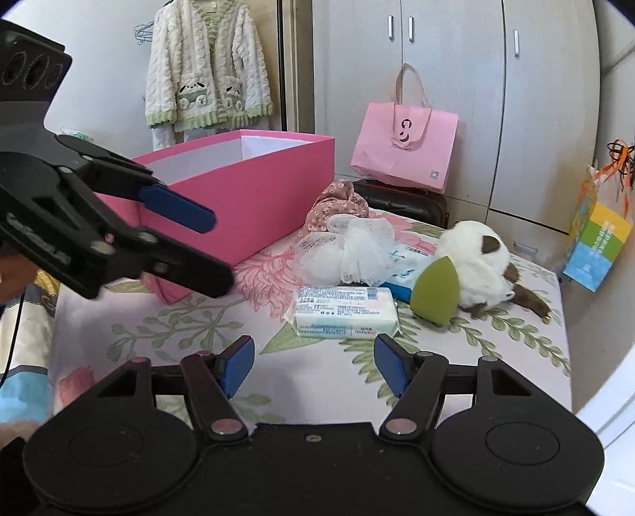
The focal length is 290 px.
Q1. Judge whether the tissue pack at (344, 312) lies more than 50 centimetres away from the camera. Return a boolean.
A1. false

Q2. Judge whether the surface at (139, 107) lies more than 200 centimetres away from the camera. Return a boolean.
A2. false

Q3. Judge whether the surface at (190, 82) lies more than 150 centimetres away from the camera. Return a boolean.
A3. false

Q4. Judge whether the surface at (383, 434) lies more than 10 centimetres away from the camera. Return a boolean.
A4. false

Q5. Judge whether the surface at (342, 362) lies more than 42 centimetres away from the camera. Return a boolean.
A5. false

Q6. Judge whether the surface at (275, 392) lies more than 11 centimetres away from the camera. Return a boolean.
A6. true

